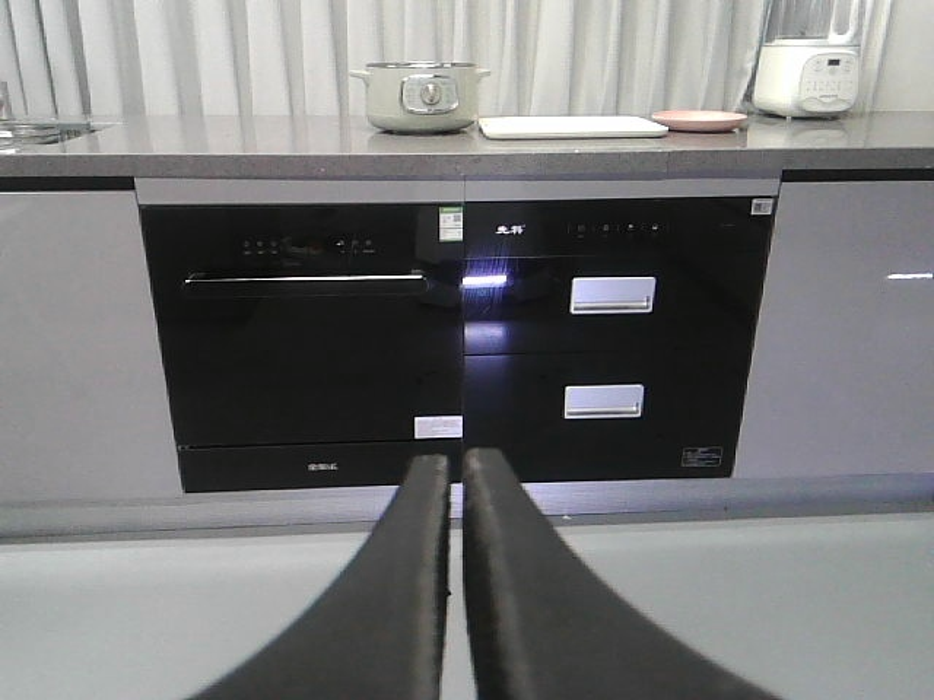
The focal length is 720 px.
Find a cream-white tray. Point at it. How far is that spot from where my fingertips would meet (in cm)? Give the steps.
Where the fingertips would meet: pixel (451, 498), depth ≈ 12.0 cm
Cream-white tray: pixel (571, 126), depth ≈ 155.0 cm
Forward = object depth − fingertip depth = 155.0 − 12.0 = 143.0 cm
Right of the fingertips ≈ 26.0 cm
Down from the fingertips ≈ -44.2 cm
Straight-line distance = √(forward² + right² + down²) = √(143.0² + 26.0² + (-44.2)²) = 151.9 cm
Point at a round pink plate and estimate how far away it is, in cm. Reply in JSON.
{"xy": [699, 120], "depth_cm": 149.9}
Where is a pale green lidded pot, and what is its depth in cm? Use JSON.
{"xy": [425, 96], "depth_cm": 145.0}
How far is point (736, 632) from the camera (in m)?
1.315
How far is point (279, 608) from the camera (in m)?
1.370
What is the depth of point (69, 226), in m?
1.305
